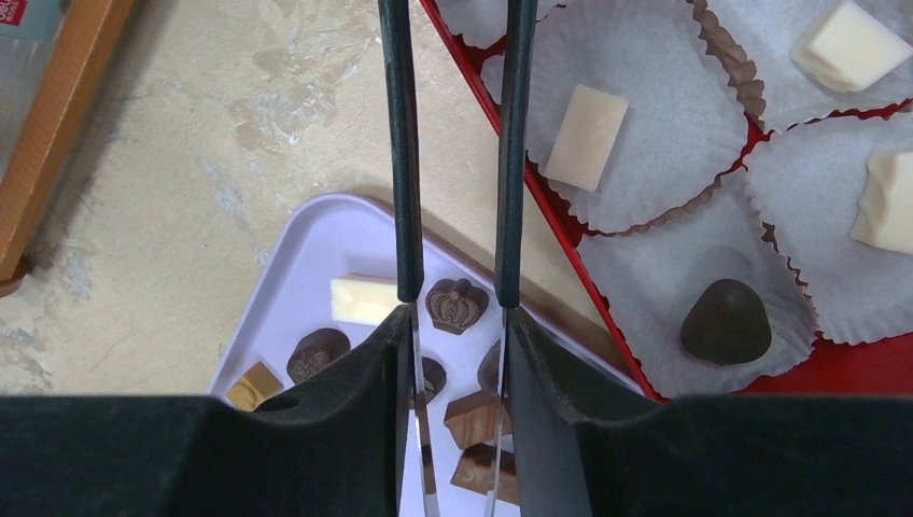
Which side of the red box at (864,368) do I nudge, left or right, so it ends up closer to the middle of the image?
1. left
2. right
2.

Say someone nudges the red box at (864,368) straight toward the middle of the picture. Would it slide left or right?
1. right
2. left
2.

